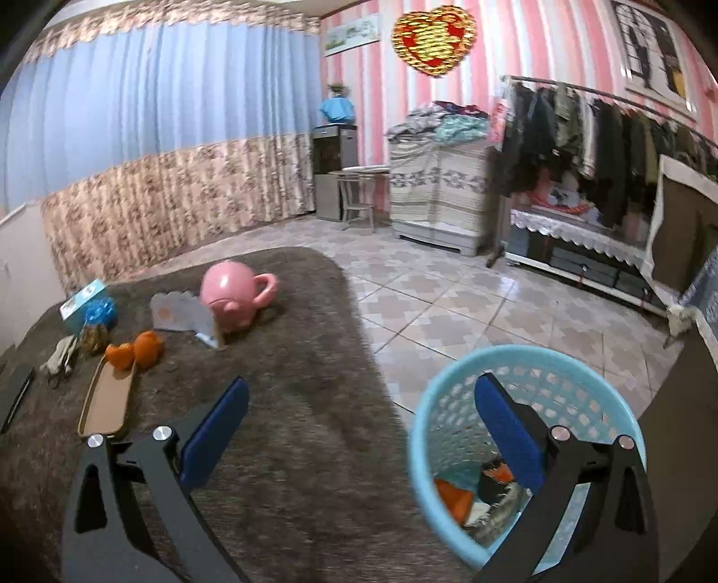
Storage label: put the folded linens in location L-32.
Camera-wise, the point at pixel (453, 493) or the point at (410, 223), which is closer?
The point at pixel (453, 493), by the look of it.
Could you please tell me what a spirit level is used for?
A spirit level is used to check whether a surface is perfectly horizontal or vertical.
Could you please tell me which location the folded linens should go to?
The folded linens should go to location L-32.
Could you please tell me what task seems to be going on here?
It looks as though small items are being cleared from the dark surface into the basket.
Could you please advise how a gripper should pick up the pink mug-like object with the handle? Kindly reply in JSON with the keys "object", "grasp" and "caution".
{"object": "pink mug-like object with a handle", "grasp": "close the jaws gently around the handle and lift slowly", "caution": "avoid squeezing hard or knocking it, as it may be breakable"}
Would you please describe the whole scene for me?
This is an indoor room with pink striped walls, a tiled floor and long blue and floral curtains. Dark clothes hang on a rack to the right, and a heart-shaped red and gold decoration is on the wall. In the foreground, several small items lie on a dark, fuzzy surface beside a plastic basket, with two gripper arms in view.
